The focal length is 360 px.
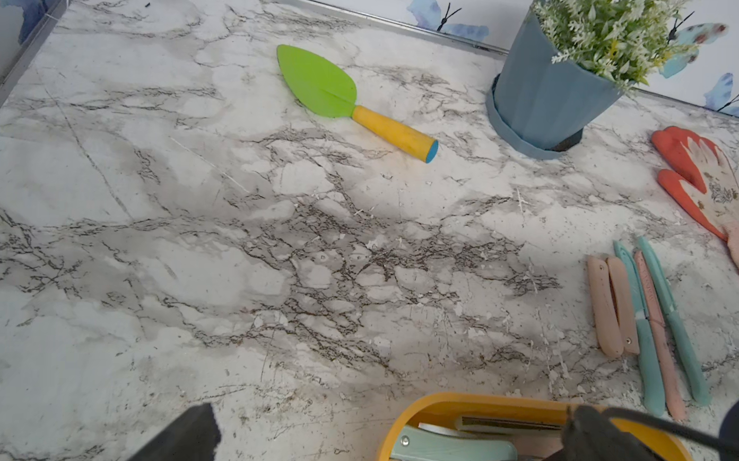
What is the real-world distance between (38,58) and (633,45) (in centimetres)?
56.3

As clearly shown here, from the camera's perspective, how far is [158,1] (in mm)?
418

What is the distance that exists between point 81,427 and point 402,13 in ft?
1.822

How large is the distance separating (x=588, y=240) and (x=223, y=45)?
18.54 inches

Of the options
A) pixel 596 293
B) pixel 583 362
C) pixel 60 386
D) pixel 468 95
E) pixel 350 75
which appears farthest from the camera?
pixel 468 95

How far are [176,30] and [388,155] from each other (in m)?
0.274

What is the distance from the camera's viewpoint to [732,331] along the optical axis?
39.3 centimetres

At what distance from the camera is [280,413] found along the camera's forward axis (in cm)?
27.5

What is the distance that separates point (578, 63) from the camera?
0.332 meters

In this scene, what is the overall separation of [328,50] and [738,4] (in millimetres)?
594

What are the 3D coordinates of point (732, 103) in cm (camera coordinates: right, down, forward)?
(66.8, -22.0, 62.2)

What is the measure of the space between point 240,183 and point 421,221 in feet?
0.596

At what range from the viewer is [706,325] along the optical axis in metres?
0.390

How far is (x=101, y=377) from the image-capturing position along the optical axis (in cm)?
26.3

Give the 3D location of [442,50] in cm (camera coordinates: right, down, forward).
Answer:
(10.4, -23.9, 49.4)

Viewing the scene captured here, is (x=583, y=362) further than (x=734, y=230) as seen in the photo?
No

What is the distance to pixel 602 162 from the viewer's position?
0.467 metres

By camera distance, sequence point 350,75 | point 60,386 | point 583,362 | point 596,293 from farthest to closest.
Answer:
point 350,75
point 596,293
point 583,362
point 60,386

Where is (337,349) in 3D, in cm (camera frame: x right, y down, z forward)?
(-2.6, 9.3, 30.1)

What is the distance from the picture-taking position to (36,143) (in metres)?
0.320

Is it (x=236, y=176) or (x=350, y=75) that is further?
(x=350, y=75)

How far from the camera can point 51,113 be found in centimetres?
33.4

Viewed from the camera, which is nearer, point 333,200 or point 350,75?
point 333,200
